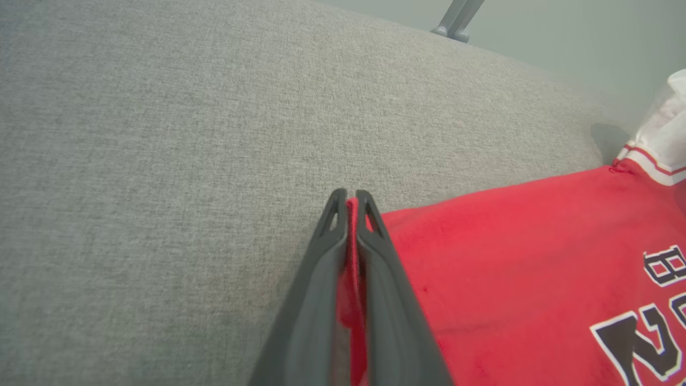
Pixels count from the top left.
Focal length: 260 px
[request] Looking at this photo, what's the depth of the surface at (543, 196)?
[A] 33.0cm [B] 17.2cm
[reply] B
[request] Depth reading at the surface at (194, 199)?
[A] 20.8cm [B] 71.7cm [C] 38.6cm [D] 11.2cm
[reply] D
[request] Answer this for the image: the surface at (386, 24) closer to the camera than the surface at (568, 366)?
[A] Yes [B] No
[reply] B
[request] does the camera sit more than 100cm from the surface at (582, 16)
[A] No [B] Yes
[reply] A
